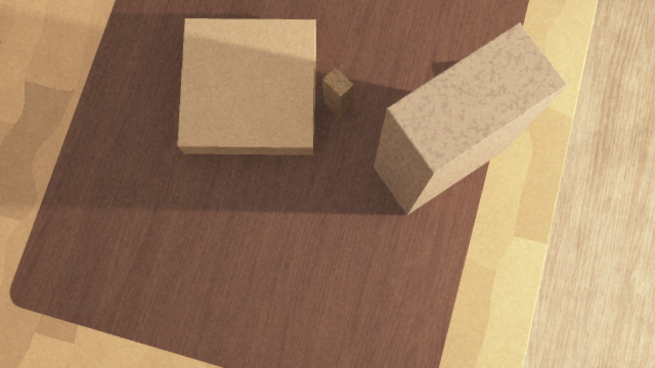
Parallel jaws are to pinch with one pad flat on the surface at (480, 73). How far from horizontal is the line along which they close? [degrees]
90 degrees.
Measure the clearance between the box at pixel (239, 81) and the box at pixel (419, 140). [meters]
0.06 m.
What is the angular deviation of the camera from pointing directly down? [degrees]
11 degrees.
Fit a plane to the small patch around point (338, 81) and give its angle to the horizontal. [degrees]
0 degrees.
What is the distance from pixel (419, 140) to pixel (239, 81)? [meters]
0.25 m.
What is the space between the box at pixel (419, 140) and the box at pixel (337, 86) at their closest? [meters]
0.06 m.
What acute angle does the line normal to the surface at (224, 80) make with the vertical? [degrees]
0 degrees.
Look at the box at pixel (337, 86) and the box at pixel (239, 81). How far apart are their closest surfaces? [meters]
0.01 m.
